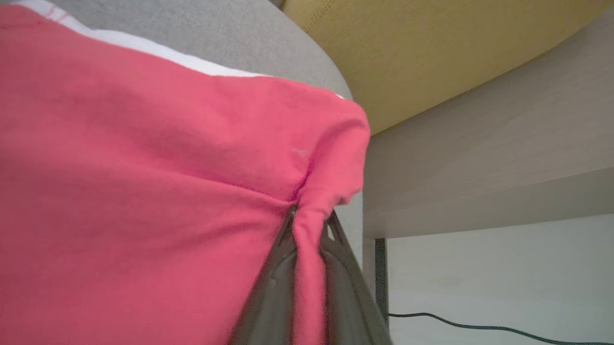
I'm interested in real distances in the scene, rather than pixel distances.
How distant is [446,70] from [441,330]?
60.5 centimetres

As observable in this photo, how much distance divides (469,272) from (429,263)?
0.339 ft

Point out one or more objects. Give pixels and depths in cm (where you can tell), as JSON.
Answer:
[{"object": "pale wall", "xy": [480, 144], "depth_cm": 39.0}, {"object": "garment", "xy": [144, 168]}, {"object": "floor cable", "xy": [500, 329]}]

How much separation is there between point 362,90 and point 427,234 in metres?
0.46

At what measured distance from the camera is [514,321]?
48.4 centimetres

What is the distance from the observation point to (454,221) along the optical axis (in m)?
0.51

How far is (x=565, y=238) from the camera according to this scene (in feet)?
1.50

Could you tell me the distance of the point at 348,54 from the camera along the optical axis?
0.35 meters

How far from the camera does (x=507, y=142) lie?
35.9cm

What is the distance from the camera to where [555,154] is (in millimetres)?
309

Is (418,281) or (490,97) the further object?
(418,281)

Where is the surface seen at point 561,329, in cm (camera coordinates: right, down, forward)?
(49.1, 26.7, 42.3)

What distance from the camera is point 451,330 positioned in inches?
22.62

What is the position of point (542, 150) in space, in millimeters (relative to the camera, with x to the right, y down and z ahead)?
(333, -59, 322)

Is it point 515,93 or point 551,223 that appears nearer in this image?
point 515,93

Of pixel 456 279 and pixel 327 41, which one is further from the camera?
pixel 456 279

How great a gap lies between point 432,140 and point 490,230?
29.5 centimetres

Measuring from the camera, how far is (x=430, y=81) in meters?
0.38
